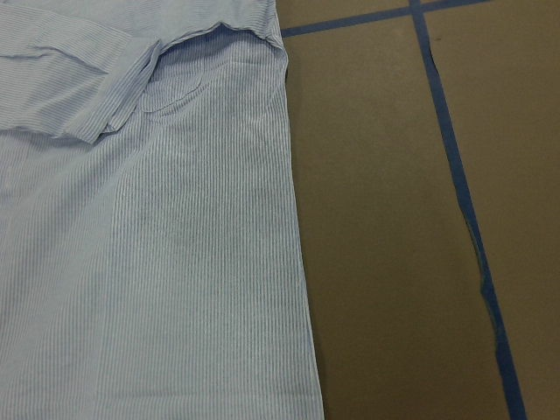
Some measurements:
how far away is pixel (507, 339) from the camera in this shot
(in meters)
0.266
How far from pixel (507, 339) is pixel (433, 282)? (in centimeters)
5.7
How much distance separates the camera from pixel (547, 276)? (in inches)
10.8
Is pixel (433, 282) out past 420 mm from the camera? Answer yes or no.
No.
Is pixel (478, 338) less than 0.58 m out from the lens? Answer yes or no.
Yes.
